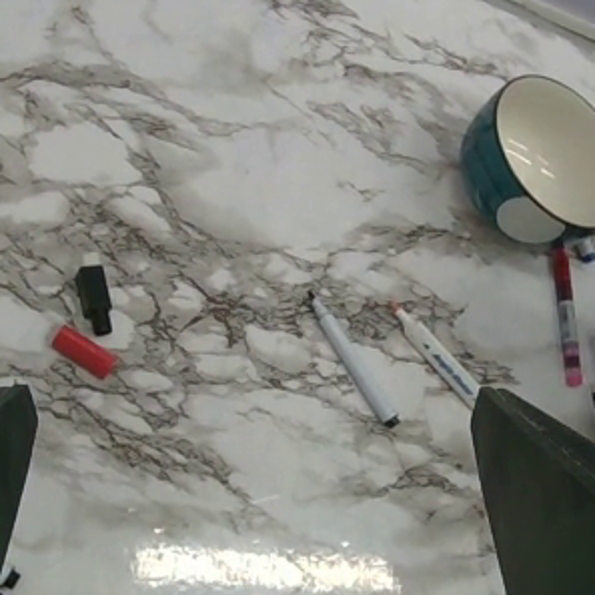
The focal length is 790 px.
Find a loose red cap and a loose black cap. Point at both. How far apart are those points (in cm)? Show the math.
Loose red cap: pixel (85, 351), depth ≈ 37.2 cm
Loose black cap: pixel (95, 297), depth ≈ 37.9 cm
Offset in the image plane ≈ 2.6 cm
Depth offset = 37.9 - 37.2 = 0.7 cm
Total distance = √(offset in the image plane² + depth offset²) = √(2.6² + 0.7²) = 2.7 cm
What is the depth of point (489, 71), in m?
0.602
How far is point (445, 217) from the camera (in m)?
0.520
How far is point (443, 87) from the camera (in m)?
0.570
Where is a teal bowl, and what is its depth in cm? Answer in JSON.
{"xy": [545, 161], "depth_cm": 50.1}
